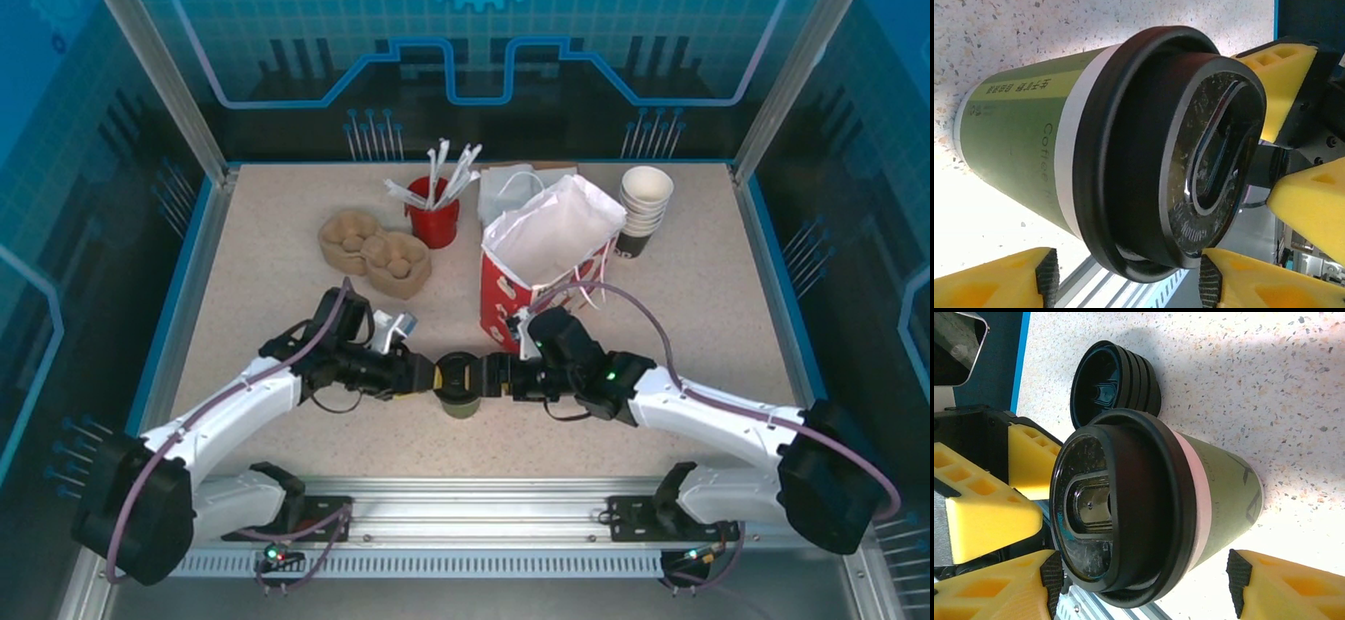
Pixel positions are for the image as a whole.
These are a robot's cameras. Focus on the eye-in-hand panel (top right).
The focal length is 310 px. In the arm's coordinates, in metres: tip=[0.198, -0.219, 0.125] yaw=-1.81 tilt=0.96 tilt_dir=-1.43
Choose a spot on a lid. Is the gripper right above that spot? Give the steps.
Lid: at (1187, 157)
Spot straight below the gripper: (1127, 263)
Offset right in the image ≈ 0.007 m
Offset up in the image ≈ 0.033 m
Image right, in the arm's axes = (cos(yaw), sin(yaw)) = (cos(-1.81), sin(-1.81)) = (-0.237, -0.972)
Image up, in the arm's axes = (-sin(yaw), cos(yaw)) = (0.972, -0.237)
Move = offset right * image right + offset up * image up = 0.007 * (-0.237, -0.972) + 0.033 * (0.972, -0.237) = (0.030, -0.015) m
New position = tip + move = (0.198, -0.219) + (0.030, -0.015) = (0.228, -0.234) m
Distance to move = sqrt(0.030^2 + (-0.015)^2) = 0.034 m
Lined up (within 0.02 m)? 0.034 >= 0.02, so no
